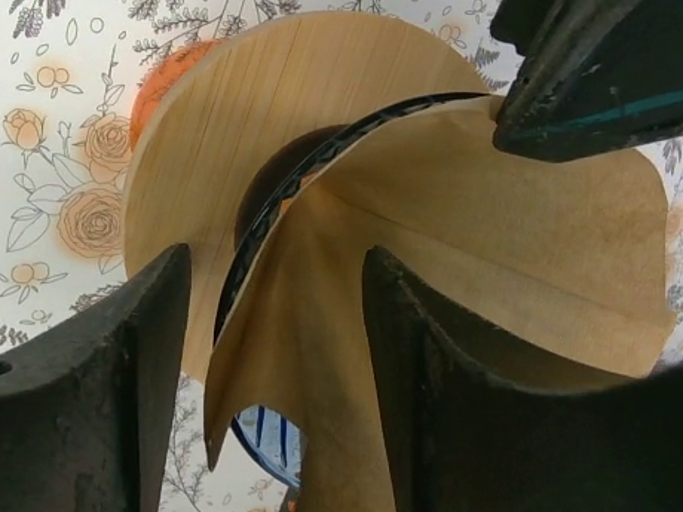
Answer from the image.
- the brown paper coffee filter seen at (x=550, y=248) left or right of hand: right
